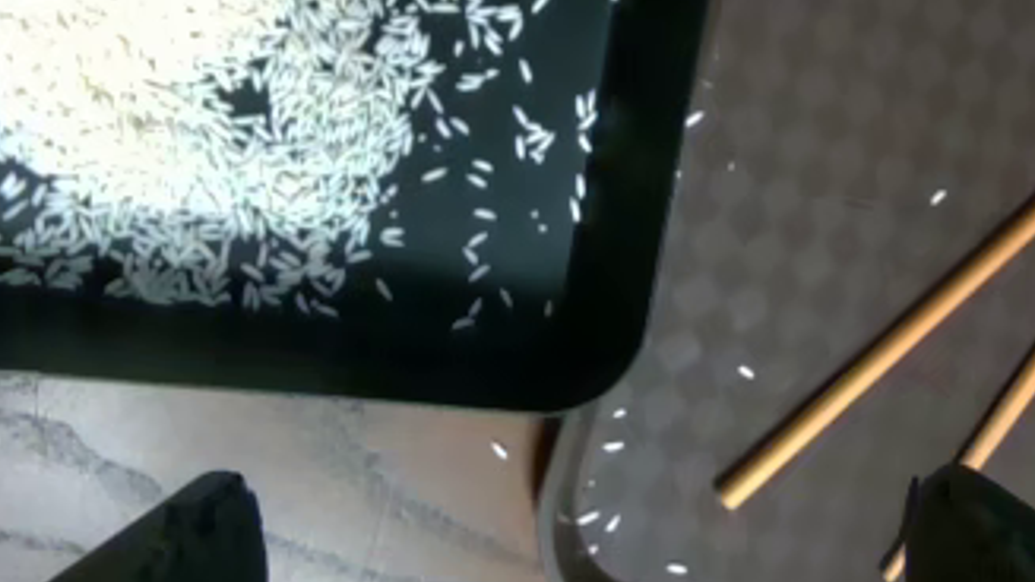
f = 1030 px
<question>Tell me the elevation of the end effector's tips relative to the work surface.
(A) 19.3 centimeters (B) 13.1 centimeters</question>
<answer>A</answer>
